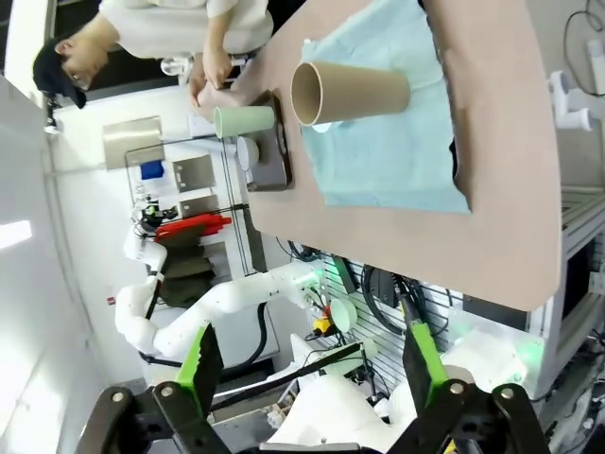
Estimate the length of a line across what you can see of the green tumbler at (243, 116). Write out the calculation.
True size ≈ 7.1 cm
Opposite edges: (243, 107), (245, 133)
Size in pixels = sqrt((245 - 243)^2 + (133 - 107)^2) = 26 px
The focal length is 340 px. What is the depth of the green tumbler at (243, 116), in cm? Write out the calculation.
Depth = focal length * true size / size in pixels = 340 * 7.1 / 26 = 92.8 cm
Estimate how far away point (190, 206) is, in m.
4.37
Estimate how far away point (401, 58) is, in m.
0.45
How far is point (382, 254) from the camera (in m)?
0.64
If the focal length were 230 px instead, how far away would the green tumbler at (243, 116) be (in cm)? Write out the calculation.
Depth = focal length * true size / size in pixels = 230 * 7.1 / 26 = 62.8 cm
